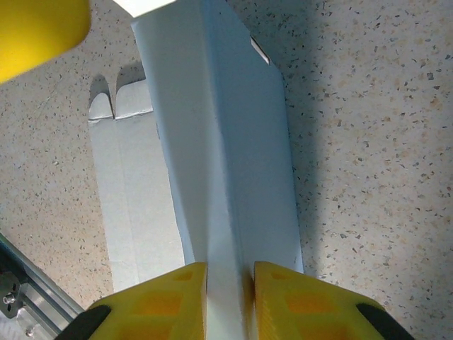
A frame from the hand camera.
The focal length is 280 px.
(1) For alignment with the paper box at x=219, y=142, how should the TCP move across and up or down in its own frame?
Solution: left by 0.4 cm, then up by 4.3 cm
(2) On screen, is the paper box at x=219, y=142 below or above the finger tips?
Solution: above
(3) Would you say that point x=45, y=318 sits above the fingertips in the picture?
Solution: no
